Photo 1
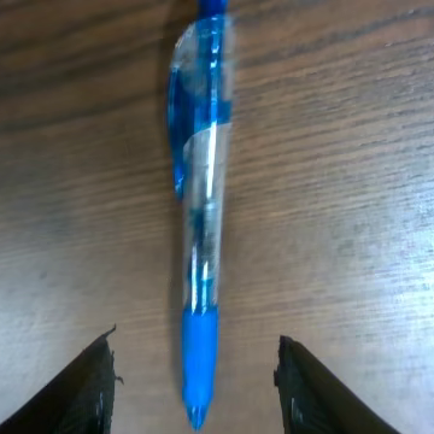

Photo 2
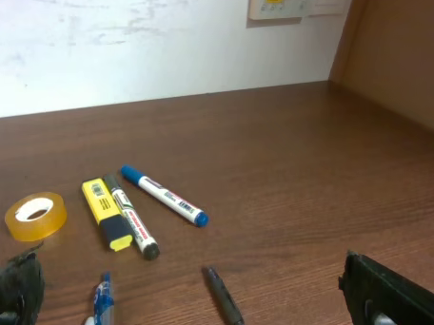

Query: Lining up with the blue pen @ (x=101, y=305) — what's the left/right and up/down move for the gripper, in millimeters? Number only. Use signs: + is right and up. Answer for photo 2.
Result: [-74, -136]
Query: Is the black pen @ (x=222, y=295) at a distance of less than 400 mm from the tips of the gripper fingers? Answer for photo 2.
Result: Yes.
